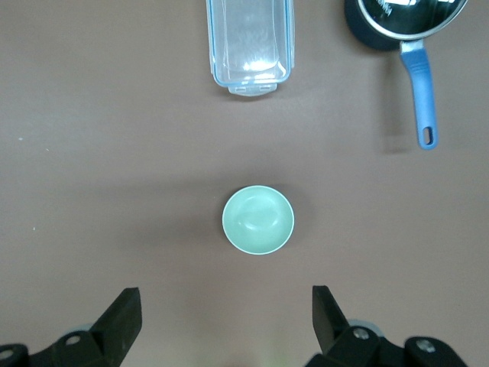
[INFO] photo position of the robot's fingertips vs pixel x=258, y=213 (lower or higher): Lower.
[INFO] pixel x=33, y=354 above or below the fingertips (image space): Below.
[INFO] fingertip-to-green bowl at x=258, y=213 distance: 43.6 cm.
